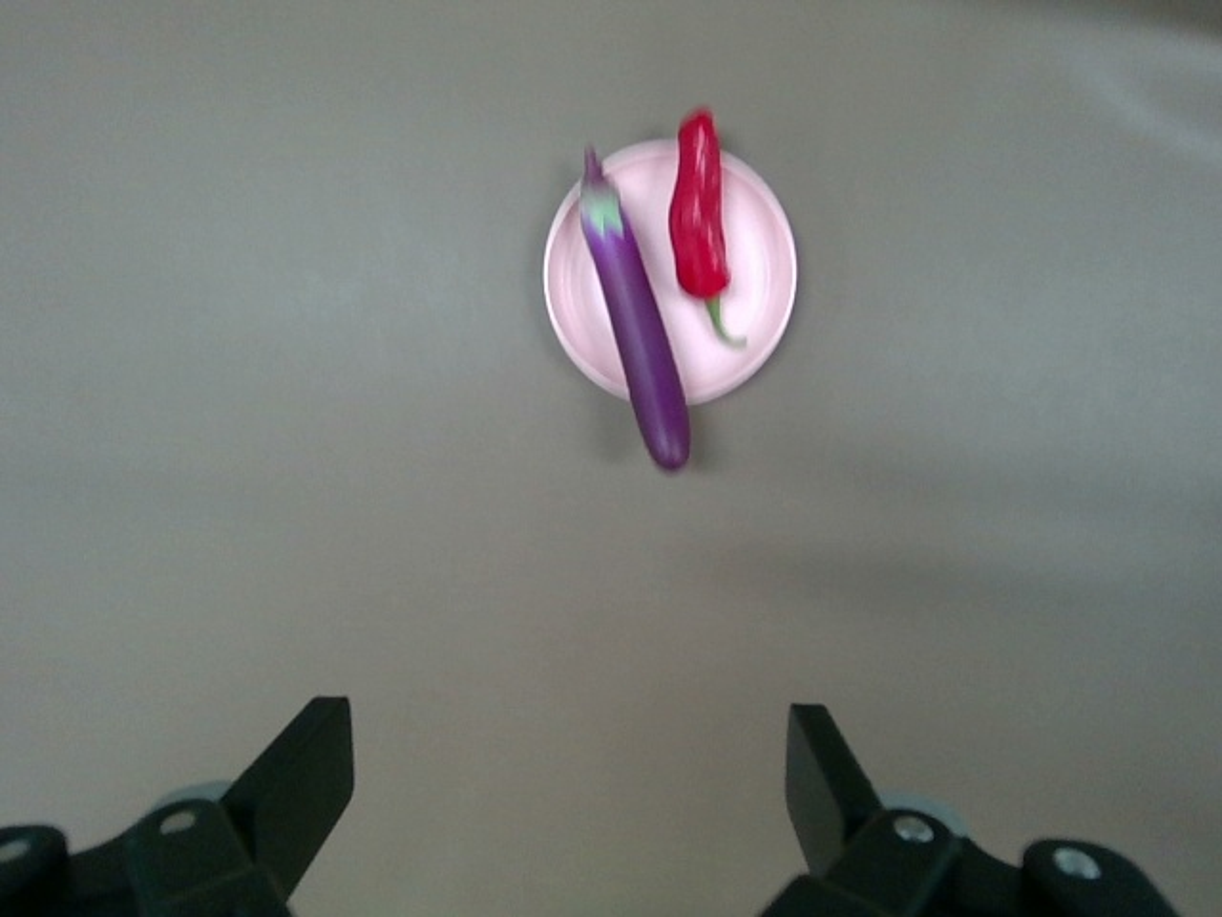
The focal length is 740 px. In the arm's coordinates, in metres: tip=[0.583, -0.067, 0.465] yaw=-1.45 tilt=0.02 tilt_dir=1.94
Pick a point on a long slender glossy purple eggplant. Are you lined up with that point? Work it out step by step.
Long slender glossy purple eggplant: at (655, 390)
Where the gripper would land: (619, 487)
Error right in the picture ≈ 0.030 m
Error up in the picture ≈ 0.081 m
Picture right, in the arm's axes = (cos(yaw), sin(yaw)) = (cos(-1.45), sin(-1.45)) = (0.121, -0.993)
Picture up, in the arm's axes = (-sin(yaw), cos(yaw)) = (0.993, 0.121)
Move = error right · picture right + error up · picture up = 0.030 · (0.121, -0.993) + 0.081 · (0.993, 0.121) = (0.084, -0.020) m
Target = tip + move = (0.583, -0.067) + (0.084, -0.020) = (0.667, -0.087) m
Distance to move = √(0.084² + (-0.020)²) = 0.086 m
Lined up (within 0.02 m)? 0.086 ≥ 0.02, so no
